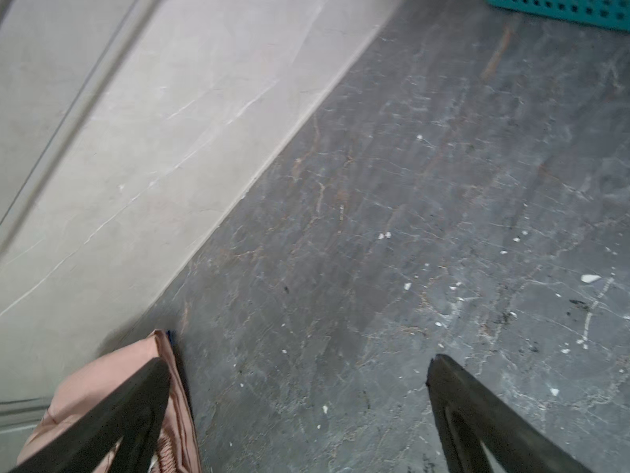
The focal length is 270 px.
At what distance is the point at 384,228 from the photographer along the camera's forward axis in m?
0.286

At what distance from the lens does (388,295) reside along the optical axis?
266mm

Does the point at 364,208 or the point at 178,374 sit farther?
the point at 178,374

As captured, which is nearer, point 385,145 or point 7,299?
point 385,145

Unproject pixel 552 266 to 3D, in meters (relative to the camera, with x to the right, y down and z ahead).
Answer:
(0.178, 0.021, 0.213)

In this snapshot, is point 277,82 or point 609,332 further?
point 277,82

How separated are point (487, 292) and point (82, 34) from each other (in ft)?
1.388

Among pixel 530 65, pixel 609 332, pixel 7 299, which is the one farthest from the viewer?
pixel 7 299

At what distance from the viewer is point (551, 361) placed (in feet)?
0.656

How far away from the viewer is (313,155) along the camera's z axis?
1.200 ft

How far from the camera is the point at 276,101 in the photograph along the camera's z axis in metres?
0.375

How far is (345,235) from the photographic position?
308 mm

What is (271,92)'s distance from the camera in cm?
36.4

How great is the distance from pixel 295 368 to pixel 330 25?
40.5 centimetres

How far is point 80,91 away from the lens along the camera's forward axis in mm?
254

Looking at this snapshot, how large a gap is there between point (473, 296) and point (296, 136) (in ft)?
0.970

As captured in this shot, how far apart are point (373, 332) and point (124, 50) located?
36.6cm

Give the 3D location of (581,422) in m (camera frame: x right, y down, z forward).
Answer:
(0.170, 0.111, 0.186)

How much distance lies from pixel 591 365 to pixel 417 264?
123 mm

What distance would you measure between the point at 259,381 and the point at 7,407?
0.542 metres

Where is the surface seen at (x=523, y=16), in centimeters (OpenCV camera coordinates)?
(20.9, -20.7, 27.3)

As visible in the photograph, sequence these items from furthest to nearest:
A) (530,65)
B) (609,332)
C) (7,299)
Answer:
(7,299)
(530,65)
(609,332)

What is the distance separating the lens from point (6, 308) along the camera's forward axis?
35.5 cm
